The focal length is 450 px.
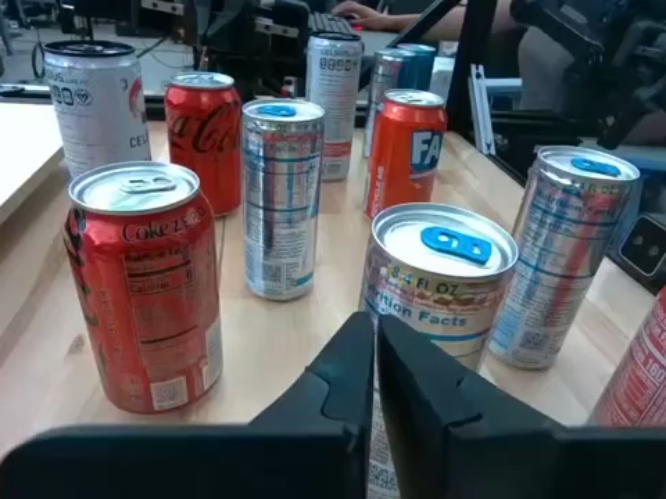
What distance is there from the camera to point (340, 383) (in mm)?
68

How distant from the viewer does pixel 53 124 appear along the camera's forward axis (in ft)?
1.598

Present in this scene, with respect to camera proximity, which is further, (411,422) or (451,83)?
(451,83)

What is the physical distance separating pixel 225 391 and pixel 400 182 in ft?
0.815

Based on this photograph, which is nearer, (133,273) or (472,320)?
(472,320)

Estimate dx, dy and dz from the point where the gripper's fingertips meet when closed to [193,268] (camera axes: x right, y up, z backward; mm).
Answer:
(-74, 11, -96)

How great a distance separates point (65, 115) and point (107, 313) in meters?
0.166

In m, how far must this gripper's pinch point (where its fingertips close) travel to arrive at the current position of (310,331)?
0.196

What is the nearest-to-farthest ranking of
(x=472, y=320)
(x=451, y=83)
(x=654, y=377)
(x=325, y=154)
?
(x=472, y=320) → (x=654, y=377) → (x=325, y=154) → (x=451, y=83)

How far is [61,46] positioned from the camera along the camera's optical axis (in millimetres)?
292

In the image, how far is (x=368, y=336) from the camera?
0.089 m

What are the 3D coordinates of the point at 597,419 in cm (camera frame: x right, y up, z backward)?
(13.4, -8.6, -22.4)

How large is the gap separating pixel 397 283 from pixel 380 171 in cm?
28.6

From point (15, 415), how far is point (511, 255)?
251 millimetres

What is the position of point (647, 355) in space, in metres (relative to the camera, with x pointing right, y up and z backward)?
(0.136, -0.046, -0.192)

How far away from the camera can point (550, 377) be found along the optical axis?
0.930ft

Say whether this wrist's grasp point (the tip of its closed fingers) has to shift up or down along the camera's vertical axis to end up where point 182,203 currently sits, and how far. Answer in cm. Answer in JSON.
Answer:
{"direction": "up", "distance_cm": 4.0}

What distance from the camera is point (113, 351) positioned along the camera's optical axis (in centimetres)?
21.2

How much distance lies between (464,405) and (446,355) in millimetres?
18

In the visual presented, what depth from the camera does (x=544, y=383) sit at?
27.9 centimetres

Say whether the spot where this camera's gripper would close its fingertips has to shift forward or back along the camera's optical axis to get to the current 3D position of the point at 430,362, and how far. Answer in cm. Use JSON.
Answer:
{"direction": "back", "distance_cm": 3.3}

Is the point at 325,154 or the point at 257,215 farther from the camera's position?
the point at 325,154

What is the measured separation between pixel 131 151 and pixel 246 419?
202 mm

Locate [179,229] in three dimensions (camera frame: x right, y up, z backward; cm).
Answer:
(-6.6, 0.9, -19.3)

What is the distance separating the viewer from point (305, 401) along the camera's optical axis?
6.3cm

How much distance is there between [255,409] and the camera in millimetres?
245

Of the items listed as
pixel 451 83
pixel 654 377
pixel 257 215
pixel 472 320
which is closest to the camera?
pixel 472 320
